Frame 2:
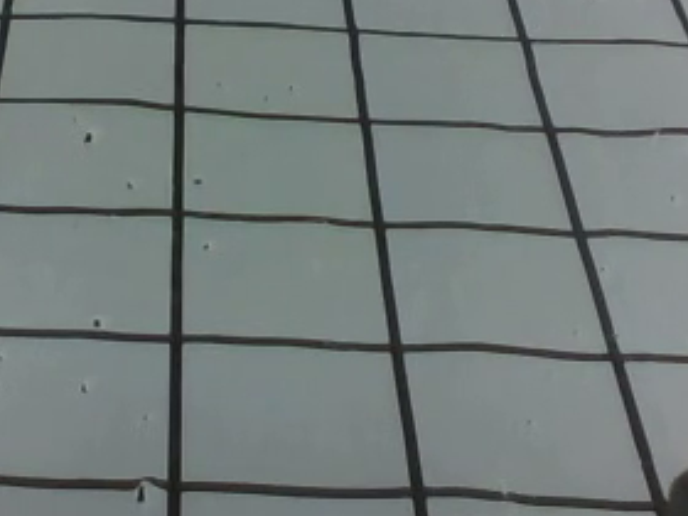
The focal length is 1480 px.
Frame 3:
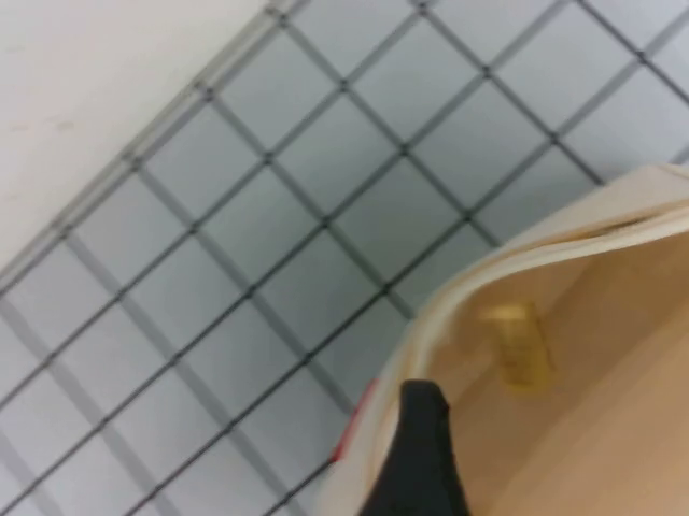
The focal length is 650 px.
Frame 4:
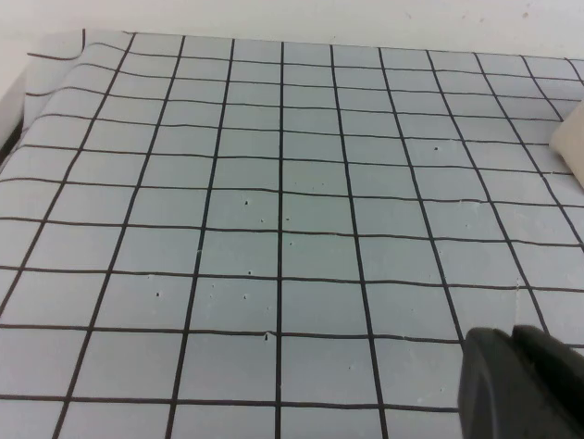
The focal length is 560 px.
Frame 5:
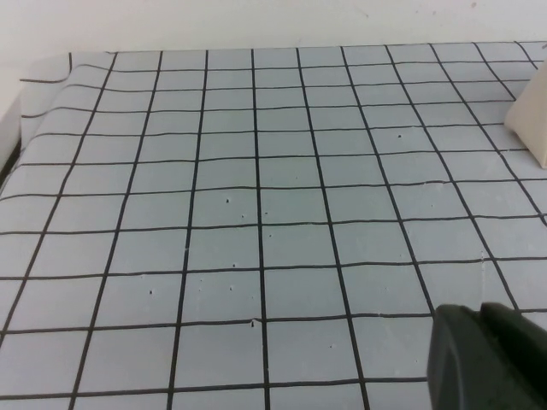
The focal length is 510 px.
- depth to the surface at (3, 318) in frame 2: 324mm.
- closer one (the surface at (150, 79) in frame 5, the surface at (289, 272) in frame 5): The surface at (289, 272) in frame 5.
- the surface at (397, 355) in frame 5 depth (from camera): 280mm.
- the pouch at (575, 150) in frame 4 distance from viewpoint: 419mm.
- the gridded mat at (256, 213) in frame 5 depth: 367mm.
